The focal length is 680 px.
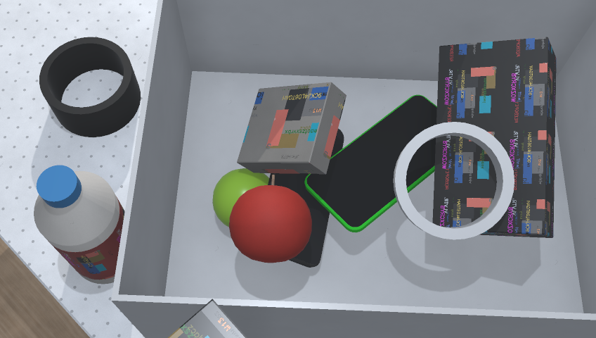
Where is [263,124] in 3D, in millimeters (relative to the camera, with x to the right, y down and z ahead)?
(-31, -40, 607)

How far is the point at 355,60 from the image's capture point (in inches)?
27.88

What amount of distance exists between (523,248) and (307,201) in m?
0.217

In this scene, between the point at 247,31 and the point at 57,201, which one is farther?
the point at 247,31

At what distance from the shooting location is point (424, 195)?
0.680 metres

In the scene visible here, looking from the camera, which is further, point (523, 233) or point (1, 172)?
point (1, 172)

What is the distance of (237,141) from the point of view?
70.2 cm

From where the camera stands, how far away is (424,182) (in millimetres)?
686

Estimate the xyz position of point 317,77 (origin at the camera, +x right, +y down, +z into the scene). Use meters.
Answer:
(0.021, -0.100, 0.738)

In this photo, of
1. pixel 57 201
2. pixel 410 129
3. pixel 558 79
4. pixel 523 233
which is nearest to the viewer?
pixel 57 201

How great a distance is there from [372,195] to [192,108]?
0.737 ft

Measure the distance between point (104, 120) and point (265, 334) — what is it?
0.927 feet

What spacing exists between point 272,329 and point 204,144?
0.794 feet

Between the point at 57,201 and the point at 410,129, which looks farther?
the point at 410,129

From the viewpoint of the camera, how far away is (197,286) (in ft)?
2.086

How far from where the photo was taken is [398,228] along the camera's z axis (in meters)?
0.665

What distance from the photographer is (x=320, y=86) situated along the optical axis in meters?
0.581

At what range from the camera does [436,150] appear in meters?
0.589

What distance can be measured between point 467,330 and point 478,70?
0.723 ft

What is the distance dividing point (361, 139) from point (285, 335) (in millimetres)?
205

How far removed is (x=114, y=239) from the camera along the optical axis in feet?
1.872

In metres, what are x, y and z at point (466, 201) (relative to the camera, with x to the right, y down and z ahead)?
(0.142, 0.027, 0.571)

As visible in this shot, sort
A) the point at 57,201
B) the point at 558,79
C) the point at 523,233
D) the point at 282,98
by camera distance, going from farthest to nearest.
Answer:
the point at 558,79
the point at 282,98
the point at 523,233
the point at 57,201
